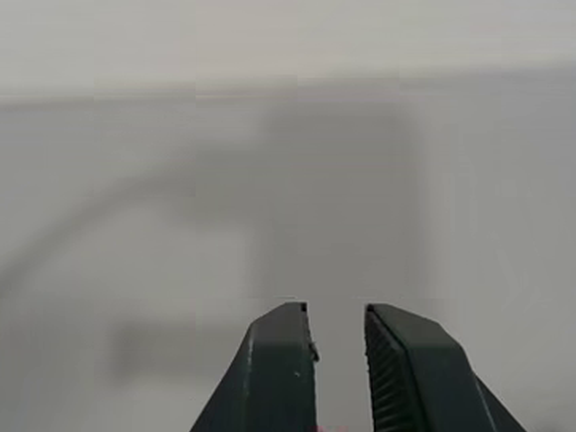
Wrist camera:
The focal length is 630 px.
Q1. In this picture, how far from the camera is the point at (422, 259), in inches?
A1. The point at (422, 259) sits about 7.1 in away.

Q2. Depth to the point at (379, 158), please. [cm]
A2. It's roughly 19.8 cm from the lens.

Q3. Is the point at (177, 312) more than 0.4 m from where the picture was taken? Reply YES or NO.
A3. NO

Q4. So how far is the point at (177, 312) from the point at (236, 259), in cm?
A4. Looks like 2.3 cm.

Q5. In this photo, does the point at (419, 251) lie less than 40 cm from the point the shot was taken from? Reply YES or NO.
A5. YES

